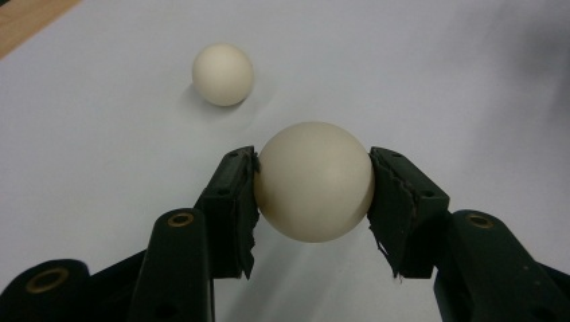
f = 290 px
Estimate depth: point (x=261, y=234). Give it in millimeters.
approximately 168 millimeters
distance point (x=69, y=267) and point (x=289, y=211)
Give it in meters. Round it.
approximately 0.05 meters
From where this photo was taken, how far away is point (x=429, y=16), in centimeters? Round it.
approximately 24 centimeters
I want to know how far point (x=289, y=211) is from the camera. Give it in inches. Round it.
approximately 3 inches
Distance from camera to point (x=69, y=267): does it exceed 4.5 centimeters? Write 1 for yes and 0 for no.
1
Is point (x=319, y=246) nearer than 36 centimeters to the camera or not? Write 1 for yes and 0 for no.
1
